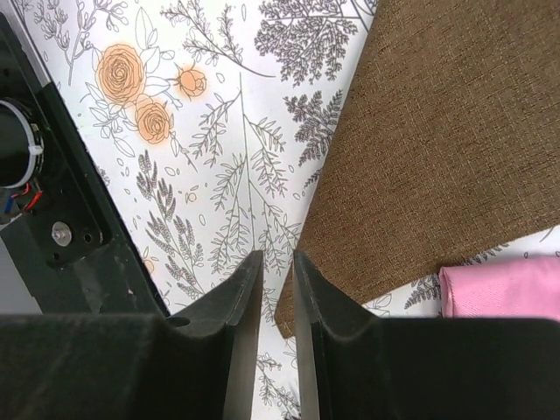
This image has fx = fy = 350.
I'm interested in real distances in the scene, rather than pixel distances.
Operator: Distance between the spot at 280,162 and the spot at 487,218 please
Robot: That's roughly 11.6 centimeters.
Operator: Order the spot at 280,162 and the spot at 487,218 by distance to the camera: which is closest?
Robot: The spot at 487,218, by the look of it.
Operator: The spot at 460,228 is how far from the camera?
Robot: I'd say 18.0 centimeters.
Operator: farther from camera: the spot at 546,241 or the spot at 59,285?
Robot: Probably the spot at 59,285.
